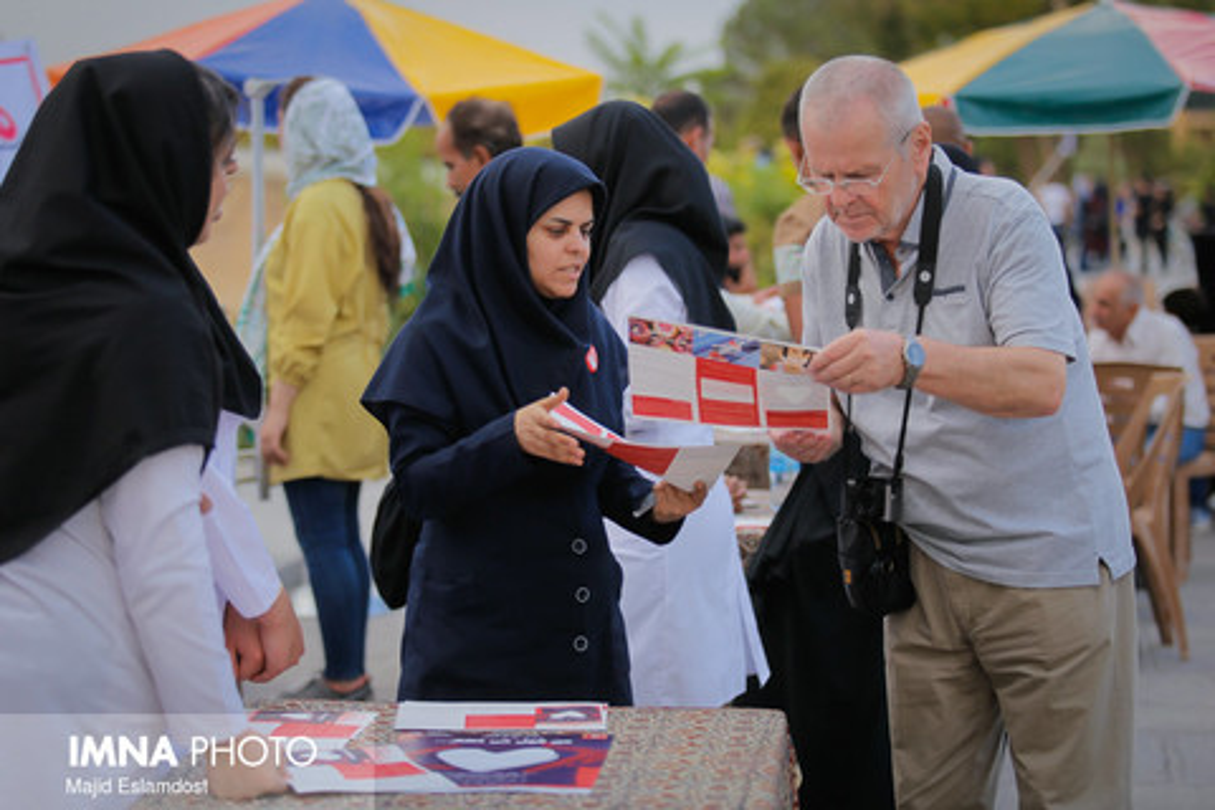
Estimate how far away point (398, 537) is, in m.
3.270
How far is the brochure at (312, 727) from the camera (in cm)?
231.4
